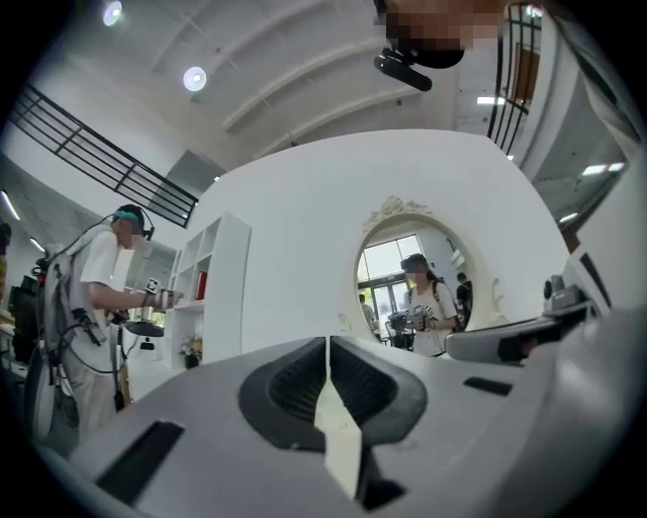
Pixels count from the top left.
Depth comparison of point column 403, row 150 and point column 204, row 164: the farther is point column 204, row 164.
The camera is separated from point column 350, row 334 by 21.1 inches.
The camera sees point column 258, row 253 at a depth of 38.7 inches.
Checking point column 223, row 304 against point column 453, row 244, the farther from the camera turns out to be point column 223, row 304.
The camera is separated from point column 315, row 285 by 27.6 inches.
